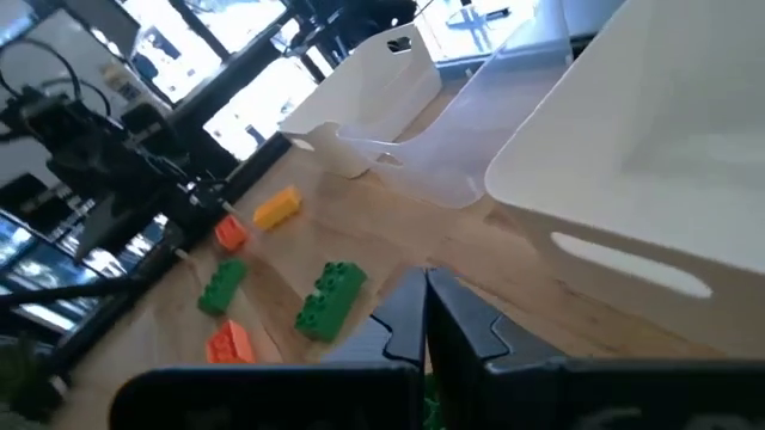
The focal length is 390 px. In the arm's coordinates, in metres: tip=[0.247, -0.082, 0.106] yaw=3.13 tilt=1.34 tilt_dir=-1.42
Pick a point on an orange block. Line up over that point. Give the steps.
Orange block: pixel (230, 348)
Going straight down, the gripper lands: below the picture
Gap right in the picture ≈ -0.246 m
Gap up in the picture ≈ 0.125 m
Picture right, in the arm's axes = (cos(yaw), sin(yaw)) = (cos(3.13), sin(3.13)) = (-1.000, 0.012)
Picture up, in the arm's axes = (-sin(yaw), cos(yaw)) = (-0.012, -1.000)
Move = gap right × picture right + gap up × picture up = -0.246 × (-1.000, 0.012) + 0.125 × (-0.012, -1.000) = (0.244, -0.128) m
Goal = tip + move = (0.247, -0.082) + (0.244, -0.128) = (0.491, -0.210) m
Distance to move = √(0.244² + (-0.128)²) = 0.276 m
Lined up to begin with (within 0.02 m)? 0.276 ≥ 0.02, so no
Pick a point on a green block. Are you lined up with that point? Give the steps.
Green block: pixel (328, 305)
Going straight down, the gripper lands: below the picture
Gap right in the picture ≈ -0.138 m
Gap up in the picture ≈ 0.125 m
Picture right, in the arm's axes = (cos(yaw), sin(yaw)) = (cos(3.13), sin(3.13)) = (-1.000, 0.012)
Picture up, in the arm's axes = (-sin(yaw), cos(yaw)) = (-0.012, -1.000)
Move = gap right × picture right + gap up × picture up = -0.138 × (-1.000, 0.012) + 0.125 × (-0.012, -1.000) = (0.137, -0.127) m
Goal = tip + move = (0.247, -0.082) + (0.137, -0.127) = (0.384, -0.209) m
Distance to move = √(0.137² + (-0.127)²) = 0.187 m
Lined up (within 0.02 m)? 0.187 ≥ 0.02, so no
